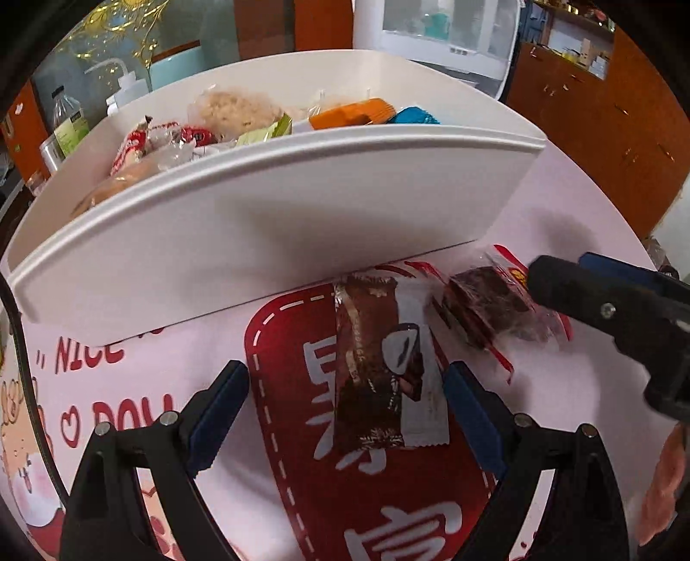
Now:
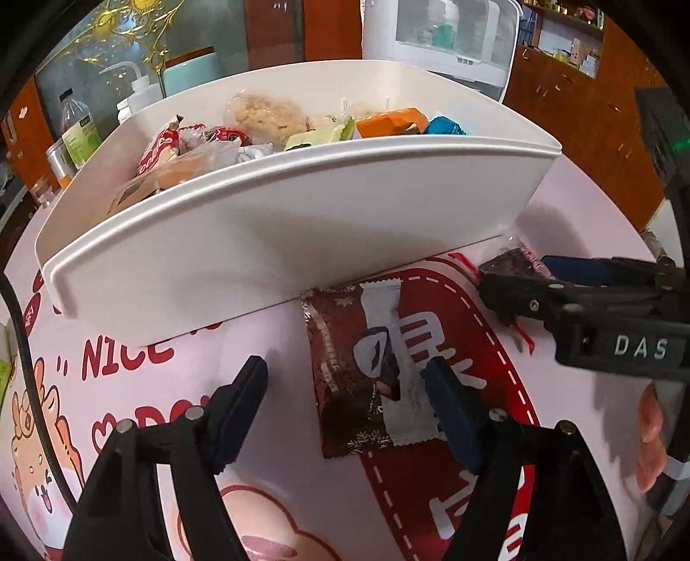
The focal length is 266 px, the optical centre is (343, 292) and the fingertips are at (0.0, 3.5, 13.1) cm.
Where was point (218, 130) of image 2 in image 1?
[184, 130]
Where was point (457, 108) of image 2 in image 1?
[433, 98]
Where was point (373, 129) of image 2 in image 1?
[325, 122]
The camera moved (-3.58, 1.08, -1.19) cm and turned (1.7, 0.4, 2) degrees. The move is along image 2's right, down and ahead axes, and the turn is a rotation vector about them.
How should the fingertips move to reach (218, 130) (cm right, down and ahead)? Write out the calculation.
In image 1: (184, 130)
Lens distortion: too large to triangulate
Depth by eye ≈ 19.0 cm
Right of the camera ≈ -11.3 cm
Down from the camera ≈ -14.7 cm
Offset = (right, down, depth) - fingertips = (-11.3, -14.7, 19.0) - (0.0, 3.5, 13.1) = (-11.3, -18.2, 5.9) cm
If I closed now, would that point be between the fingertips? no
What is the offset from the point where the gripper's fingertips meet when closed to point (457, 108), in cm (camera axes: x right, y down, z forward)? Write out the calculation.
In image 1: (433, 98)
Lens distortion: too large to triangulate
Depth by eye ≈ 18.4 cm
Right of the camera ≈ 10.5 cm
Down from the camera ≈ -16.8 cm
Offset = (right, down, depth) - fingertips = (10.5, -16.8, 18.4) - (0.0, 3.5, 13.1) = (10.5, -20.3, 5.3) cm
If I closed now, would that point be between the fingertips? no
